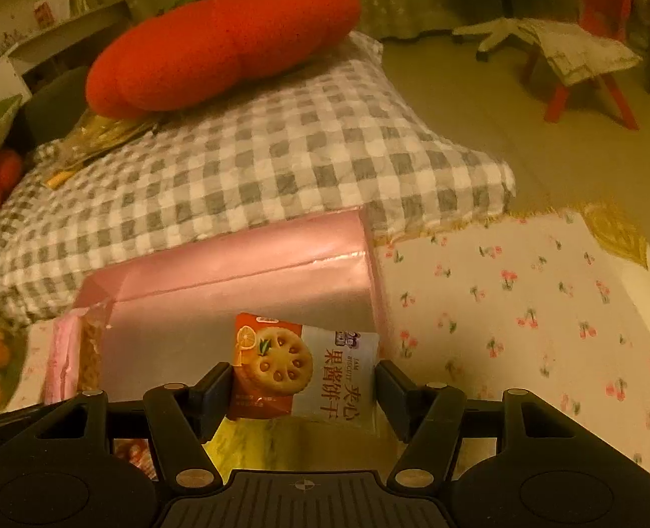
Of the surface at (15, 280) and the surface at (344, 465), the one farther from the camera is the surface at (15, 280).
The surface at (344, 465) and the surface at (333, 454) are 0.010 m apart.
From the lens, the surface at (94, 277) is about 0.298 m away.
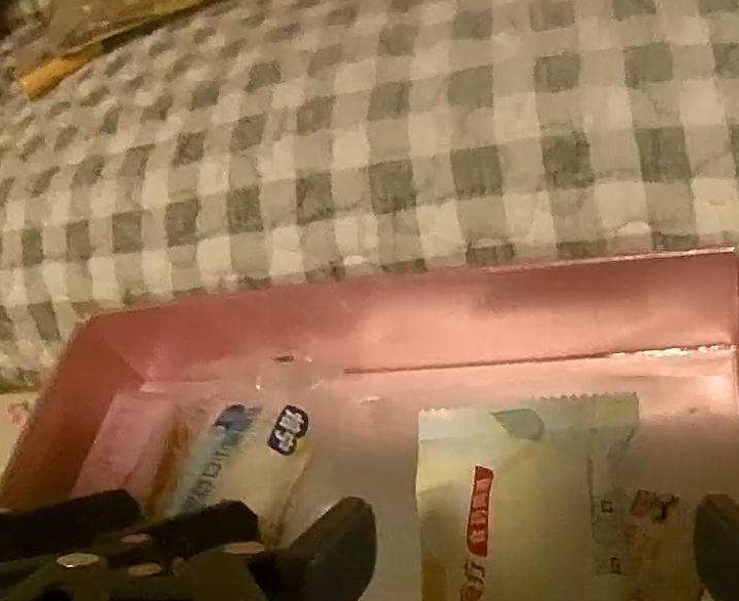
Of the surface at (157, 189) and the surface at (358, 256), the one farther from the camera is the surface at (157, 189).
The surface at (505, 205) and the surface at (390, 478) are 0.099 m apart.
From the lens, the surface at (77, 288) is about 0.330 m away.
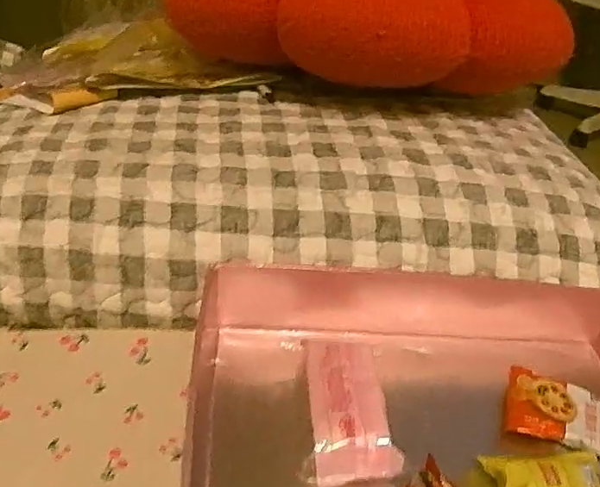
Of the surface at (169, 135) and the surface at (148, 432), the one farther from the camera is the surface at (169, 135).
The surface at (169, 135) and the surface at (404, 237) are 0.179 m apart.
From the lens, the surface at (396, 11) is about 0.443 m away.
